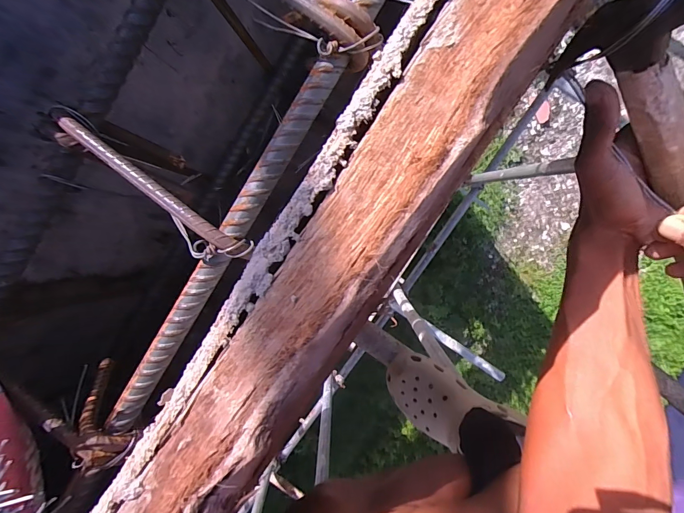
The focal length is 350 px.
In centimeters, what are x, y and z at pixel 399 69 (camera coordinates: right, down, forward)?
(2.0, -6.6, 12.4)

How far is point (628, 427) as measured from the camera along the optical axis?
0.814 feet

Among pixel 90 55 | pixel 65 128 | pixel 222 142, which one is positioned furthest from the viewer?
pixel 222 142

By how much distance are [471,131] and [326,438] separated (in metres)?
1.590

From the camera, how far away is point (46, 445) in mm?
277

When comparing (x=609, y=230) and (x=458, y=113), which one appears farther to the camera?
(x=609, y=230)

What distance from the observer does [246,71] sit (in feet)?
1.579

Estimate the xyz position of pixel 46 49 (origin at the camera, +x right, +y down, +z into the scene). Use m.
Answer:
(-0.218, -0.153, 0.261)

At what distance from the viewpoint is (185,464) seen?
14.3 cm

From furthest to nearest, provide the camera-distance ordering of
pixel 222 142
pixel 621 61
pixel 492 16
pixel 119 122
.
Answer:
pixel 222 142
pixel 119 122
pixel 621 61
pixel 492 16

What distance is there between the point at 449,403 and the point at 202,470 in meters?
0.458

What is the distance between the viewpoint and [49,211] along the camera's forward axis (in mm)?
331

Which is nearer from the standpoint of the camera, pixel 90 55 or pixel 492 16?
pixel 492 16

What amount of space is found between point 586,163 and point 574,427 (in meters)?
0.202

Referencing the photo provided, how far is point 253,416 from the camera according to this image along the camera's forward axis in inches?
5.43

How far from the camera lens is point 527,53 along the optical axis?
4.85 inches

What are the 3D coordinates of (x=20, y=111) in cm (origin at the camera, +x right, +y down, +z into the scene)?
(-24.0, -10.9, 26.4)

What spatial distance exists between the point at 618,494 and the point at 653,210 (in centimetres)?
21.4

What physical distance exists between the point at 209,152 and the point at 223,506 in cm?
45.3

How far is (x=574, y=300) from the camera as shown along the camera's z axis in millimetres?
296

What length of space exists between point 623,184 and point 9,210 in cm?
50.2

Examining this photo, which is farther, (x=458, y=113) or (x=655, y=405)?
(x=655, y=405)

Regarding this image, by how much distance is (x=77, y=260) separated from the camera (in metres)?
0.397
